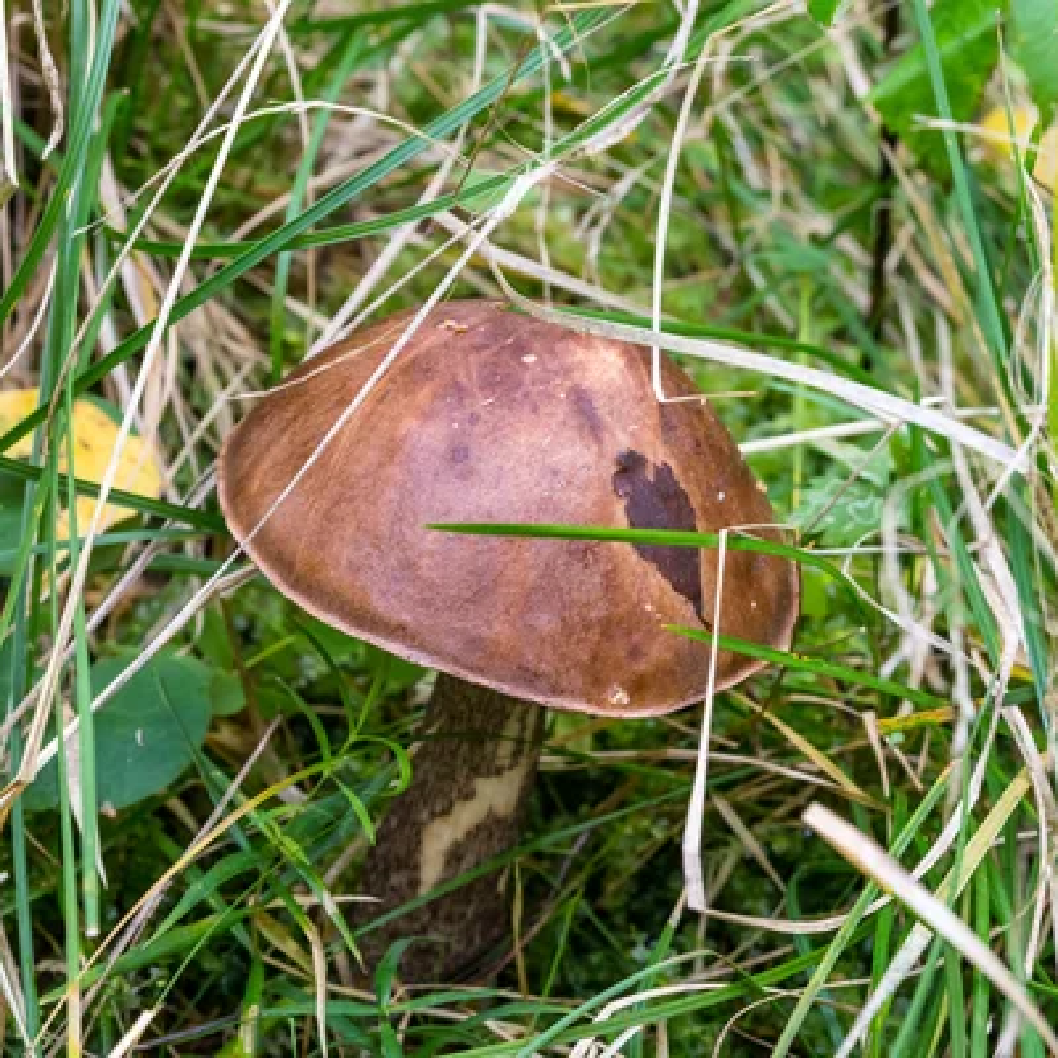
What's the actual width across the mushroom?
[a] 70mm [b] 98mm
b

The mushroom stem at (453,829) — how wide is it in reality?
[a] 12mm [b] 22mm [c] 6mm
b

For this image, determine the depth of the mushroom.
[a] 216mm [b] 84mm [c] 135mm [d] 346mm
d

Report the depth value at the green leaf at (141,728).
[a] 198mm [b] 403mm [c] 98mm [d] 820mm
b

Please determine how far apart the mushroom stem at (453,829) and the green leaf at (141,728) are.
[a] 56mm [b] 226mm [c] 113mm [d] 28mm
a

